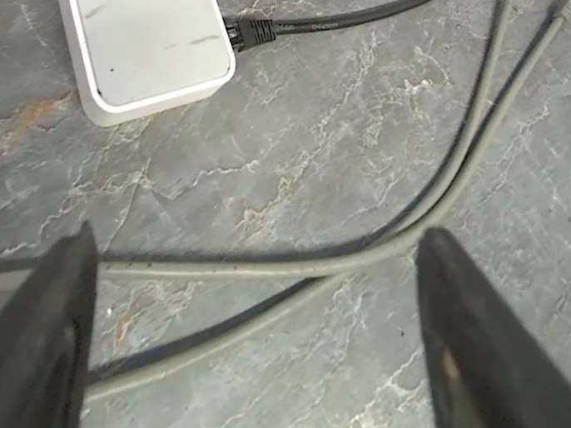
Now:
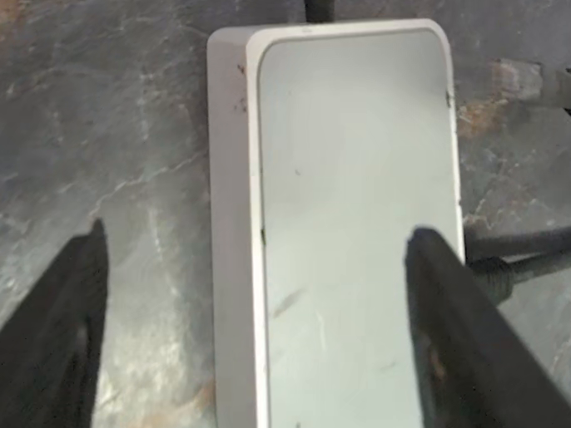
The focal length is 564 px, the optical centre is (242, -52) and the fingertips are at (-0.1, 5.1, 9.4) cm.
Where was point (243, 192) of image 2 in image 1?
out of view
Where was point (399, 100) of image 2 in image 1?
out of view
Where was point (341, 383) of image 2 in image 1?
[137, 52]
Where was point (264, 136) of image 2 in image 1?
out of view
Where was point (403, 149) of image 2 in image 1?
out of view
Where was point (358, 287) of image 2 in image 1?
[141, 7]
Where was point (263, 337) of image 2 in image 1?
[81, 28]
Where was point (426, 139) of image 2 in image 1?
out of view
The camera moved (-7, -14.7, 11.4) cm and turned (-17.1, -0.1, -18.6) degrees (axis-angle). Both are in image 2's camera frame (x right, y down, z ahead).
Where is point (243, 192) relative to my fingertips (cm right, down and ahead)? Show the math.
In image 1: out of view, so can't triangulate
Depth ≈ 13.3 cm
Right of the camera ≈ 0.0 cm
Down from the camera ≈ 5.4 cm
Offset = (right, down, depth) - fingertips = (0.0, 5.4, 13.3) - (-0.1, 5.1, 9.4) = (0.1, 0.3, 3.9) cm
Between the fingers? no
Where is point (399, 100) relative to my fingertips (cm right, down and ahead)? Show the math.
In image 1: out of view, so can't triangulate
Depth ≈ 15.5 cm
Right of the camera ≈ 4.3 cm
Down from the camera ≈ 3.9 cm
Offset = (right, down, depth) - fingertips = (4.3, 3.9, 15.5) - (-0.1, 5.1, 9.4) = (4.4, -1.2, 6.1) cm
Between the fingers? no
